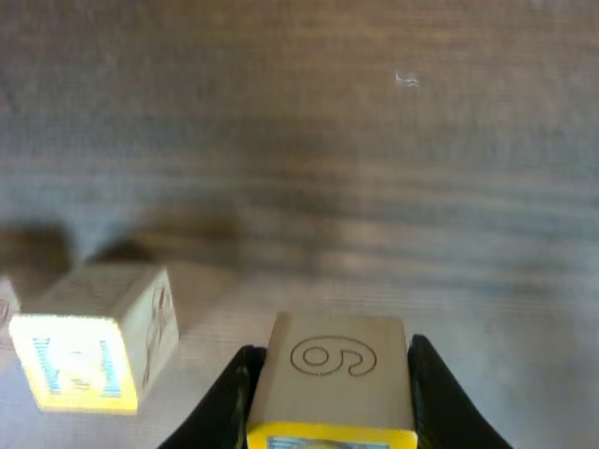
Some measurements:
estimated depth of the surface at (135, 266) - 13 cm
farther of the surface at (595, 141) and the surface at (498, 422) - the surface at (498, 422)
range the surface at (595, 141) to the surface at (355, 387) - 9 cm
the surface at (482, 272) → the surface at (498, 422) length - 6 cm
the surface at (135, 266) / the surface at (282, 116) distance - 7 cm
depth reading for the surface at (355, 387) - 7 cm
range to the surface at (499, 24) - 9 cm
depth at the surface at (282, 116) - 11 cm
